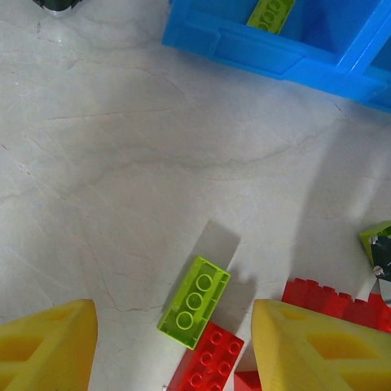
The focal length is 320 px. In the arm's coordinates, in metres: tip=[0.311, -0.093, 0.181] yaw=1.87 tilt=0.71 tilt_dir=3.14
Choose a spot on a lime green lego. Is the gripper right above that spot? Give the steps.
Lime green lego: pixel (194, 301)
Spot straight below the gripper: (120, 286)
Gap right in the picture ≈ 0.056 m
Gap up in the picture ≈ -0.011 m
Picture right, in the arm's axes = (cos(yaw), sin(yaw)) = (cos(1.87), sin(1.87)) = (-0.295, 0.956)
Picture up, in the arm's axes = (-sin(yaw), cos(yaw)) = (-0.956, -0.295)
Move = gap right × picture right + gap up × picture up = 0.056 × (-0.295, 0.956) + (-0.011) × (-0.956, -0.295) = (-0.006, 0.057) m
New position = tip + move = (0.311, -0.093) + (-0.006, 0.057) = (0.305, -0.036) m
Length of the move = √((-0.006)² + 0.057²) = 0.057 m
Lined up (within 0.02 m)? 0.057 ≥ 0.02, so no
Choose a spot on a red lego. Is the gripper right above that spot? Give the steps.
Red lego: pixel (208, 366)
Spot straight below the gripper: (120, 286)
Gap right in the picture ≈ 0.063 m
Gap up in the picture ≈ -0.057 m
Picture right, in the arm's axes = (cos(yaw), sin(yaw)) = (cos(1.87), sin(1.87)) = (-0.295, 0.956)
Picture up, in the arm's axes = (-sin(yaw), cos(yaw)) = (-0.956, -0.295)
Move = gap right × picture right + gap up × picture up = 0.063 × (-0.295, 0.956) + (-0.057) × (-0.956, -0.295) = (0.036, 0.077) m
New position = tip + move = (0.311, -0.093) + (0.036, 0.077) = (0.347, -0.016) m
Length of the move = √(0.036² + 0.077²) = 0.085 m
Lined up (within 0.02 m)? 0.085 ≥ 0.02, so no
